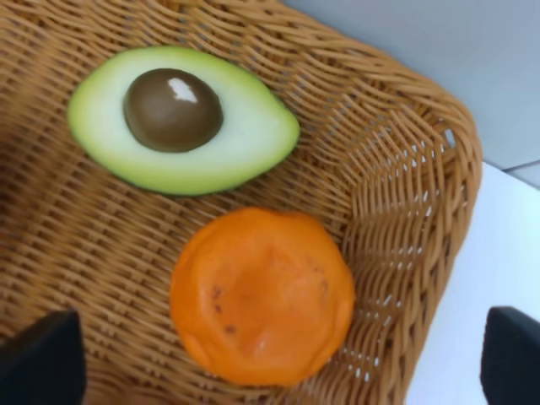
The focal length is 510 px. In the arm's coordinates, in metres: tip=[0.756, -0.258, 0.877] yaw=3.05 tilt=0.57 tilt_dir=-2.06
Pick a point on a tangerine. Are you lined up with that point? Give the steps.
Tangerine: at (261, 295)
Where the gripper would land: (238, 315)
Error right in the image ≈ 0.008 m
Error up in the image ≈ 0.007 m
Image right, in the arm's axes = (cos(yaw), sin(yaw)) = (cos(3.05), sin(3.05)) = (-0.996, 0.091)
Image up, in the arm's axes = (-sin(yaw), cos(yaw)) = (-0.091, -0.996)
Move = error right × image right + error up × image up = 0.008 × (-0.996, 0.091) + 0.007 × (-0.091, -0.996) = (-0.009, -0.006) m
New position = tip + move = (0.756, -0.258) + (-0.009, -0.006) = (0.747, -0.264) m
Length of the move = √((-0.009)² + (-0.006)²) = 0.011 m
Lined up (within 0.02 m)? 0.011 < 0.02, so yes
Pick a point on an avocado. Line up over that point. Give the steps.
Avocado: at (182, 119)
Where the gripper would land: (238, 315)
Error right in the image ≈ -0.021 m
Error up in the image ≈ 0.074 m
Image right, in the arm's axes = (cos(yaw), sin(yaw)) = (cos(3.05), sin(3.05)) = (-0.996, 0.091)
Image up, in the arm's axes = (-sin(yaw), cos(yaw)) = (-0.091, -0.996)
Move = error right × image right + error up × image up = -0.021 × (-0.996, 0.091) + 0.074 × (-0.091, -0.996) = (0.014, -0.076) m
New position = tip + move = (0.756, -0.258) + (0.014, -0.076) = (0.770, -0.334) m
Length of the move = √(0.014² + (-0.076)²) = 0.077 m
Lined up before moving (within 0.02 m)? 0.077 ≥ 0.02, so no
